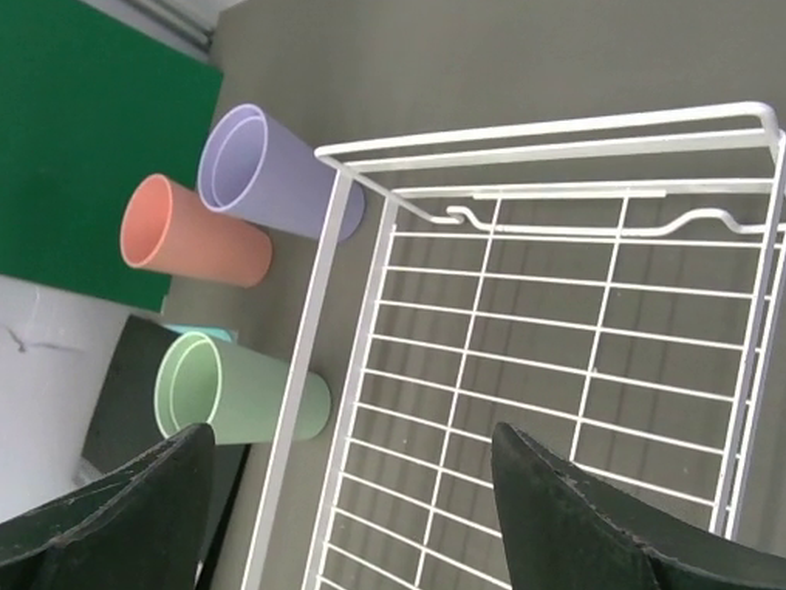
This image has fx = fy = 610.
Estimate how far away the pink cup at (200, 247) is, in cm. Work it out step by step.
Physical size ≈ 14.4 cm
Edges: (126, 210), (262, 278)
Apparent size = √((262 − 126)² + (278 − 210)²) = 152 px
Depth = focal length × physical size ÷ apparent size = 610 × 14.4 ÷ 152 = 57.8 cm
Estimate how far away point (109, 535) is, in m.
0.085
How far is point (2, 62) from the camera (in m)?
0.614
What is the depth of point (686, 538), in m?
0.081
